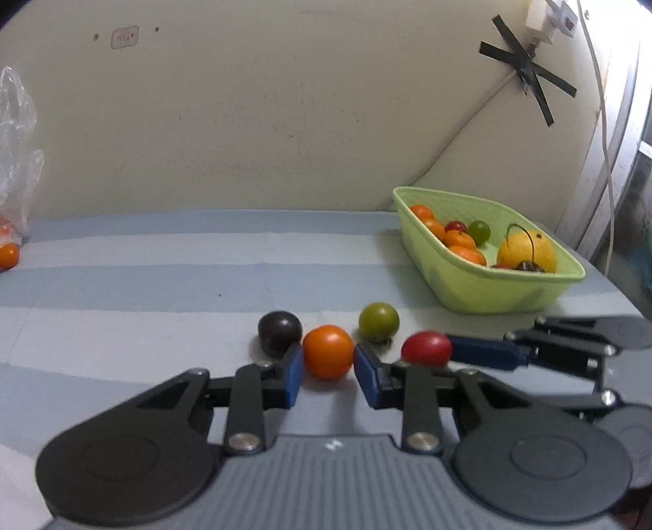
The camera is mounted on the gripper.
> If only the left half of the picture were kept, would the yellow fruit at [514, 251] be cropped out?
[1] no
[2] yes
2
> Which of the two gets the smaller horizontal pixel coordinate, the dark fruit at [279, 328] or the yellow fruit at [514, 251]?
[1] the yellow fruit
[2] the dark fruit
2
> In a per-half count of items, which half's total, left or right, does the light green basket at [465, 285] add to?
[1] right
[2] left
1
> In a left-right flipped copy of this picture, which side would the green fruit at [379, 321] be on relative to the dark fruit at [279, 328], left or right?
[1] right
[2] left
2
